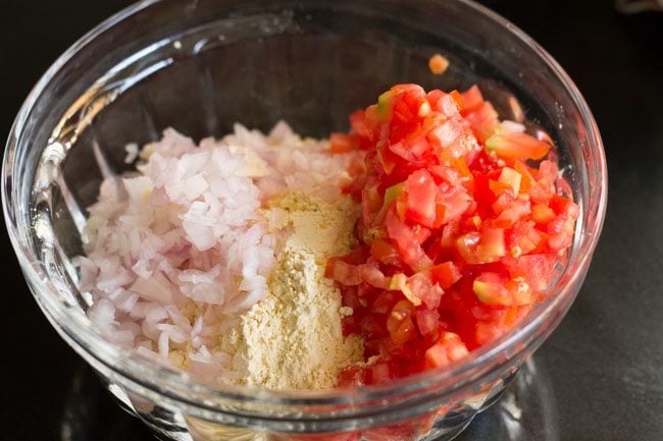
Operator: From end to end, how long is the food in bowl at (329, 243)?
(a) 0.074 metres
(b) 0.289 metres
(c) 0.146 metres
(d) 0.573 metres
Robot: c
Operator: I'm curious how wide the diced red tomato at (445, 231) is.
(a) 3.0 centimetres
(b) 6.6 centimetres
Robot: b
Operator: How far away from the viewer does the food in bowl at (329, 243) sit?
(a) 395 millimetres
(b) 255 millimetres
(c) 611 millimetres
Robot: a
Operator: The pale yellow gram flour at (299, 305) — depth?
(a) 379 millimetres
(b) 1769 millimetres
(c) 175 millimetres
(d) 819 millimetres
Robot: a
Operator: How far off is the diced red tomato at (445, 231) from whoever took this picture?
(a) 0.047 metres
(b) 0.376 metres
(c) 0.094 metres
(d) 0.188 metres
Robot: b
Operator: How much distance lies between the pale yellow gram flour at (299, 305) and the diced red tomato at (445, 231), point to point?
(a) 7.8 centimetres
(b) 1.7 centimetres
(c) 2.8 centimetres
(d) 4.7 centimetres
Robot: d
